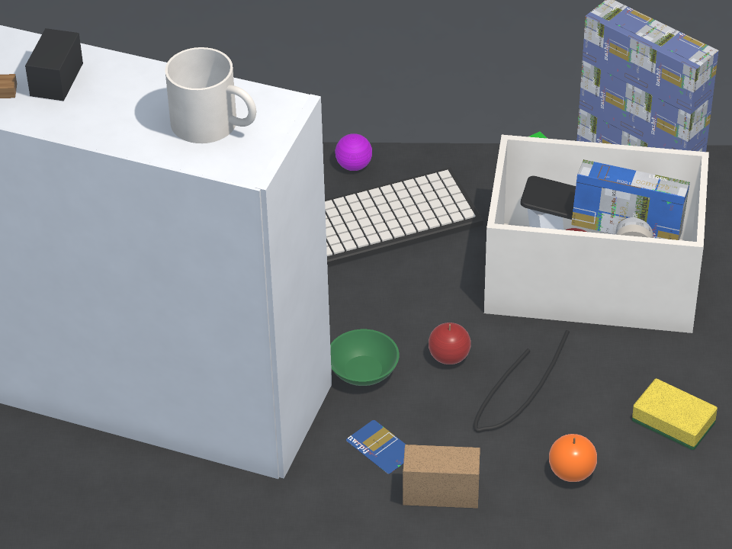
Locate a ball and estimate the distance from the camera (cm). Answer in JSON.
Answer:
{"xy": [353, 152], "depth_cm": 336.5}

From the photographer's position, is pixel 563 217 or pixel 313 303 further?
pixel 563 217

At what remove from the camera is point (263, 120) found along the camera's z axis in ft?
8.814

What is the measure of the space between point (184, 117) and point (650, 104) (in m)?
0.867

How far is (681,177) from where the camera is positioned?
10.484 feet

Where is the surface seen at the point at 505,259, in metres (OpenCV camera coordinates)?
(0.196, -0.021, 3.099)

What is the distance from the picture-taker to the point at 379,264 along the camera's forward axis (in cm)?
325.5

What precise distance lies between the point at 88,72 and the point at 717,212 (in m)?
1.060

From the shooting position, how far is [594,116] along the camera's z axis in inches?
130.73

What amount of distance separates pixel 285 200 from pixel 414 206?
2.182ft

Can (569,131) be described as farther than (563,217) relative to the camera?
Yes

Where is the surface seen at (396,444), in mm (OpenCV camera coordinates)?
(41, 233, 3001)

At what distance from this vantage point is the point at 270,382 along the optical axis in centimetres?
282.9

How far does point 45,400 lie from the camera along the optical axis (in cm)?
302.7

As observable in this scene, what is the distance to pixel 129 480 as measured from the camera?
2.964m

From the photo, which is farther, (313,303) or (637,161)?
(637,161)

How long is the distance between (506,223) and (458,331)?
0.951 feet

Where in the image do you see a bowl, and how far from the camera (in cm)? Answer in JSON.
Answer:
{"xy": [363, 357], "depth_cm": 311.6}

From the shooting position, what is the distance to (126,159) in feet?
8.659
